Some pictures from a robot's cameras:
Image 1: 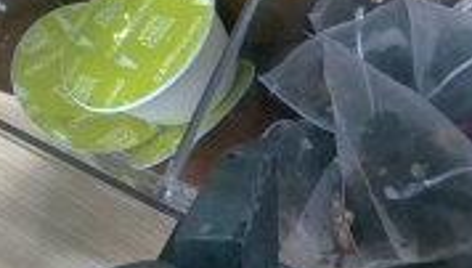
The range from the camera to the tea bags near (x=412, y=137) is 5.8 in.
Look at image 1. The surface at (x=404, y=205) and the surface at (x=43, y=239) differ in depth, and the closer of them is the surface at (x=404, y=205).
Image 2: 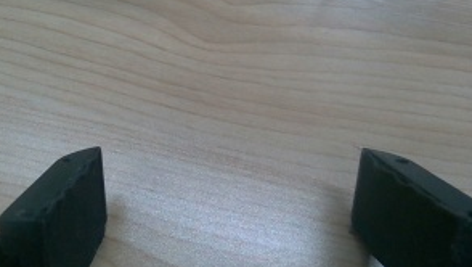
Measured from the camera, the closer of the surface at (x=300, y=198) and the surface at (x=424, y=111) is the surface at (x=300, y=198).
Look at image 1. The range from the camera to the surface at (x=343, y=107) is 6.2 in.
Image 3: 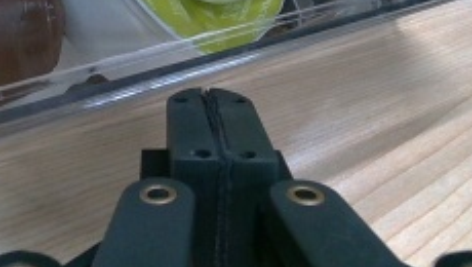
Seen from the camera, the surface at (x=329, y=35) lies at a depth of 5.2 in.
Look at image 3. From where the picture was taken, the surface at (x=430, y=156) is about 9.0 in away.
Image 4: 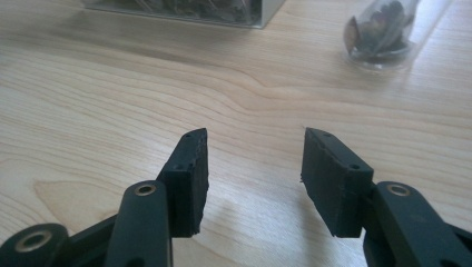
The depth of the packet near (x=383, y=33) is 5.9 in.
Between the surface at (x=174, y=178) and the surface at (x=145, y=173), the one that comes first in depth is the surface at (x=174, y=178).
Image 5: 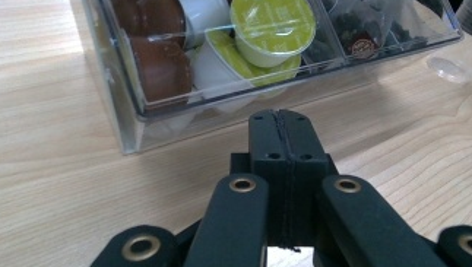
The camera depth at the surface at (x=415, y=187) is 9.4 in.
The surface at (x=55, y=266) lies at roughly 6.9 in from the camera.
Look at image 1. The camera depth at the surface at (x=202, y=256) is 2.9 in.
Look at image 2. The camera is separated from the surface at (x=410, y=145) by 4.9 in.
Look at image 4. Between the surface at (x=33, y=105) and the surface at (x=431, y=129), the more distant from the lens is the surface at (x=33, y=105).
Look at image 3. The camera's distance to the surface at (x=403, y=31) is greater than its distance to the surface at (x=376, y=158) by 2.5 in.
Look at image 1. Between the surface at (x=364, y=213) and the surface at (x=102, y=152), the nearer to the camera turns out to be the surface at (x=364, y=213).
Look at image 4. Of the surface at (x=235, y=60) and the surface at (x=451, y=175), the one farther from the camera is the surface at (x=235, y=60).
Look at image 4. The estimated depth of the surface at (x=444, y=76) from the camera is 6.1 in.
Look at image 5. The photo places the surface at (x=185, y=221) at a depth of 7.8 in.
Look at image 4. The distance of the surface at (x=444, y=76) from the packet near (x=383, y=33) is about 2.0 in.
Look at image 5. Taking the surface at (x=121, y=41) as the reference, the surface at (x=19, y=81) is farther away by 4.1 in.
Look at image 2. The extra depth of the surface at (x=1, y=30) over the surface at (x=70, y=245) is 2.8 in.
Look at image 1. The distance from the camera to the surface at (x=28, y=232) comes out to 10.1 in.
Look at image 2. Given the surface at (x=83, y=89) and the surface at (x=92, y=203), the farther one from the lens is the surface at (x=83, y=89).
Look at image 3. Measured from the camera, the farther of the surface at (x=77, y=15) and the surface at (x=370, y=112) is the surface at (x=370, y=112).
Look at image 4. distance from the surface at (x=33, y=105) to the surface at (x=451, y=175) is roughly 11.3 in
